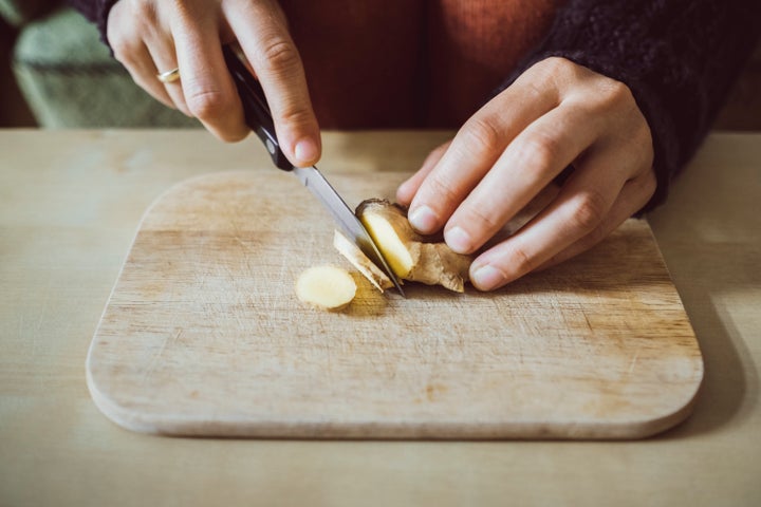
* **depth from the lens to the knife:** 45.1 cm
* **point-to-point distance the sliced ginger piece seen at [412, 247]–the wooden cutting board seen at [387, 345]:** 4.9 cm
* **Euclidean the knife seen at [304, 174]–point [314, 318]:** 7.8 cm
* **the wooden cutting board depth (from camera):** 39.8 cm
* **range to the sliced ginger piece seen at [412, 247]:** 42.1 cm
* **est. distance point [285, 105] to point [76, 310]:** 13.4 cm
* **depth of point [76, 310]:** 42.9 cm
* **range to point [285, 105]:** 43.0 cm
